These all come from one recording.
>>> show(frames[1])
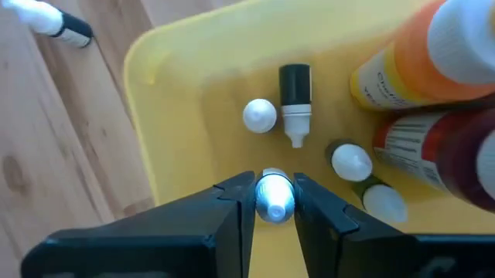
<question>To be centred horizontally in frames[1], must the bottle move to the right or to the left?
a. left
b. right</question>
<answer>a</answer>
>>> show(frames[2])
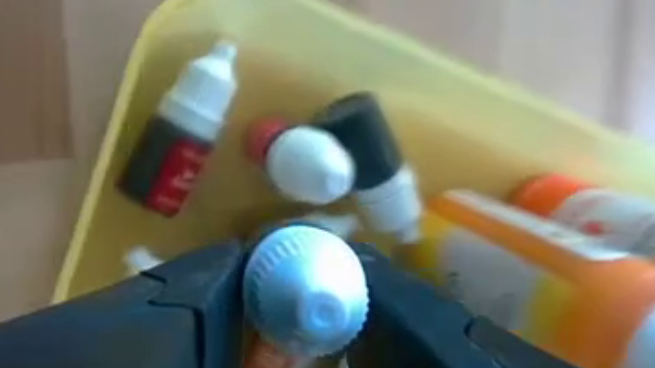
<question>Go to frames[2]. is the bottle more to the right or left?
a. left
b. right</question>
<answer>a</answer>
